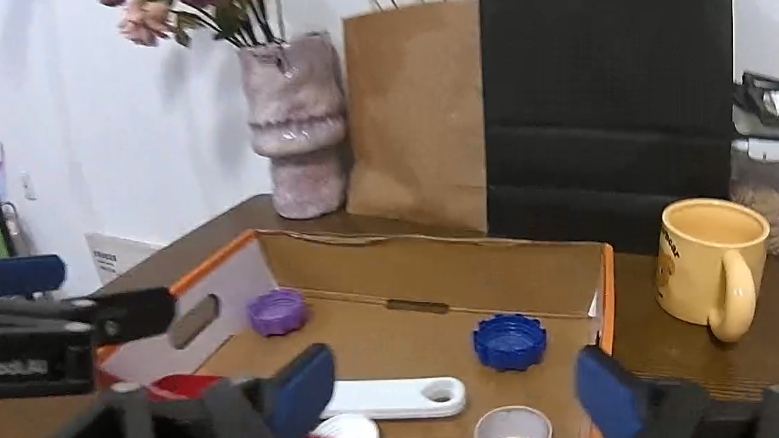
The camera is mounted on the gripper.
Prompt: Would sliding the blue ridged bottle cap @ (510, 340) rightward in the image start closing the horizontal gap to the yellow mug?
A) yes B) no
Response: A)

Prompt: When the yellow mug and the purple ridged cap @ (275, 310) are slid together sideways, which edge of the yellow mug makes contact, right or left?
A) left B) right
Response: A)

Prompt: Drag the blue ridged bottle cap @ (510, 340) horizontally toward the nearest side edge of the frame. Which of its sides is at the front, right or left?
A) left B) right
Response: B)

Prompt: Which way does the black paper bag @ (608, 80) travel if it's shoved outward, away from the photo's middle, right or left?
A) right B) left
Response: A)

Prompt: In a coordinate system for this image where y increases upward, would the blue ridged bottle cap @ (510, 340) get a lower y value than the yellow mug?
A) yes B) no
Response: A)

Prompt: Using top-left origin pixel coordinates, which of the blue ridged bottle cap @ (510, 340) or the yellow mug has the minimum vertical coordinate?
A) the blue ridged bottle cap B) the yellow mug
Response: B)

